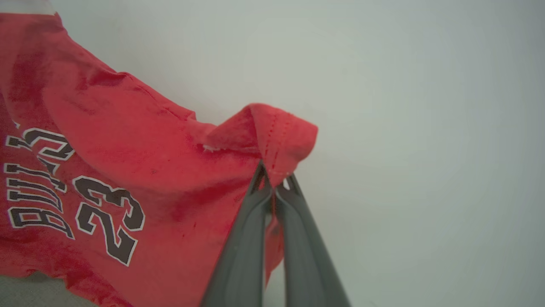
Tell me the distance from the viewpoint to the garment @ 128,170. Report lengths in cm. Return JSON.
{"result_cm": 18.0}
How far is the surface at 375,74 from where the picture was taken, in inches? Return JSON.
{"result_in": 9.7}
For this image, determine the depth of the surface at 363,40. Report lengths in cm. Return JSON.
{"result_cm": 24.5}
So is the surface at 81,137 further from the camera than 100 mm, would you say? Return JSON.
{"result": true}
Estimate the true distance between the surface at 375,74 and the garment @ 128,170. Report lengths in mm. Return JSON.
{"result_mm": 281}
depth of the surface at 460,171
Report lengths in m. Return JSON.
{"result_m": 0.236}
